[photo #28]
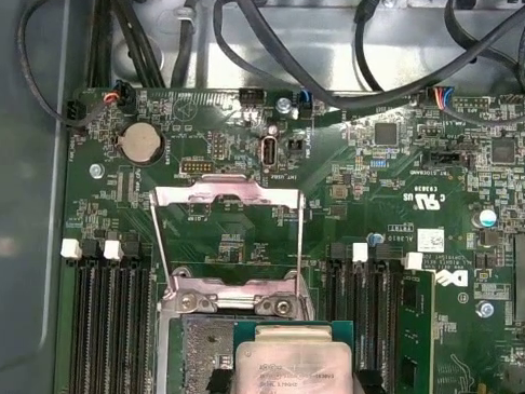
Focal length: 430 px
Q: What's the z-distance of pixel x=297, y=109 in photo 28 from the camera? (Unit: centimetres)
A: 22.0 centimetres or so.
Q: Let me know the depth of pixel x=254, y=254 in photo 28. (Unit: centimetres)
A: Approximately 21.2 centimetres.
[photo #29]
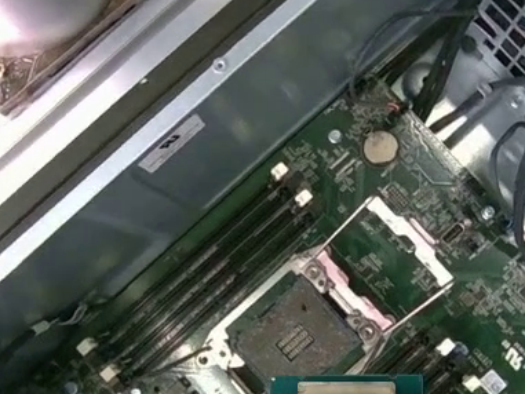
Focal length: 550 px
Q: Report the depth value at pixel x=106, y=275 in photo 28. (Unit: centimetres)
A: Depth: 21.0 centimetres.
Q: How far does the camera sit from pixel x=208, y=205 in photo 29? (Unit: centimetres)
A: About 32.5 centimetres.
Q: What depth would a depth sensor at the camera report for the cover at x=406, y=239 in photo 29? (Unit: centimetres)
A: The cover at x=406, y=239 in photo 29 sits about 31.4 centimetres away.
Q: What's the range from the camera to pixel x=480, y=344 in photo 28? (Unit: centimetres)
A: That's 20.0 centimetres.
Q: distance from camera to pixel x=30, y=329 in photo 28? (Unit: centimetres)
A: I'd say 19.6 centimetres.
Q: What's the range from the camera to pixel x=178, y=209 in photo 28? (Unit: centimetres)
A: It's 21.7 centimetres away.
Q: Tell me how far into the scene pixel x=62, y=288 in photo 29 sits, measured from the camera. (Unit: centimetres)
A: Estimated at 27.3 centimetres.
